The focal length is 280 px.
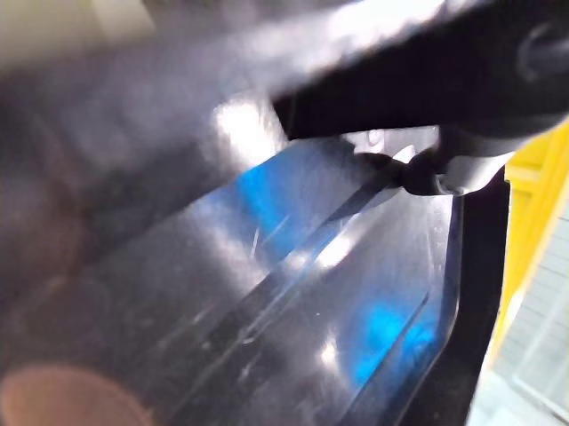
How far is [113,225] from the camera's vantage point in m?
0.05

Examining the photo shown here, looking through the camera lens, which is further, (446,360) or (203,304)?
(446,360)

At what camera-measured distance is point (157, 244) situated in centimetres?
6.0

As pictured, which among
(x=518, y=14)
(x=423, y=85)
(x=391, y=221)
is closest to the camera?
(x=518, y=14)

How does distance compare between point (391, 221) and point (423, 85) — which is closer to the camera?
point (423, 85)

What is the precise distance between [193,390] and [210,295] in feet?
0.08

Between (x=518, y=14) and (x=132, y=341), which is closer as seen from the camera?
(x=518, y=14)

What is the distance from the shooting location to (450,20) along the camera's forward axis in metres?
0.04

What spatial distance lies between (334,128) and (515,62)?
35mm

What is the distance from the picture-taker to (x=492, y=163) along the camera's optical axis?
0.07m

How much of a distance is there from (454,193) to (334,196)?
0.121ft

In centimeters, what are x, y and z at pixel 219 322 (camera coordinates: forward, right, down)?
(7.6, -2.0, 2.5)

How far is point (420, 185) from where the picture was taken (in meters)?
0.09

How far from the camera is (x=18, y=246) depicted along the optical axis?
0.04 meters

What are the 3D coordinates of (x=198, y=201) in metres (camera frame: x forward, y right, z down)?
(0.065, -0.022, -0.007)

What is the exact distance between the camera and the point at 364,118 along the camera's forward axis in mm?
65

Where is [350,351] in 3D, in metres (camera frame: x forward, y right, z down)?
(0.115, 0.024, 0.049)

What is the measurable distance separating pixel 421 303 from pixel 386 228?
0.200 ft

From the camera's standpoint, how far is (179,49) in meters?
0.04

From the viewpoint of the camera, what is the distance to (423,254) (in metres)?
0.14

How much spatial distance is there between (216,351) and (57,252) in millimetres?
48

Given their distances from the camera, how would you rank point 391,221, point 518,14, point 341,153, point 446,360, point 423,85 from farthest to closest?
point 446,360, point 391,221, point 341,153, point 423,85, point 518,14

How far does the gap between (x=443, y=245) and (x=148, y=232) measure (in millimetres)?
150
